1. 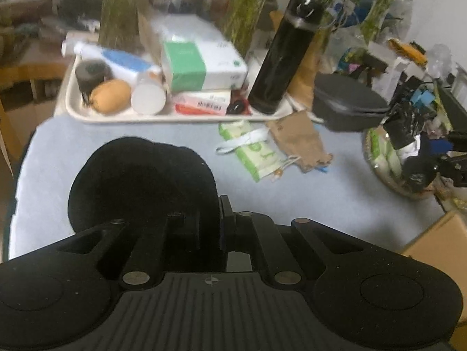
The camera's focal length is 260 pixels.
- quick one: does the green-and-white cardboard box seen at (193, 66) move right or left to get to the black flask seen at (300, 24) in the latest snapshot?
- right
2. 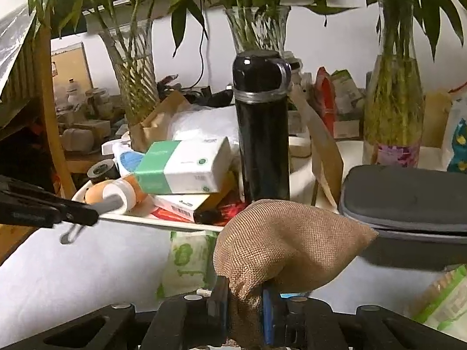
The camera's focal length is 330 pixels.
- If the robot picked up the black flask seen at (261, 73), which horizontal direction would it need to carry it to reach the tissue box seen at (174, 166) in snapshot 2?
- left
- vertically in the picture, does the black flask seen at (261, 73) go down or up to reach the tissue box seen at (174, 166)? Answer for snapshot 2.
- down
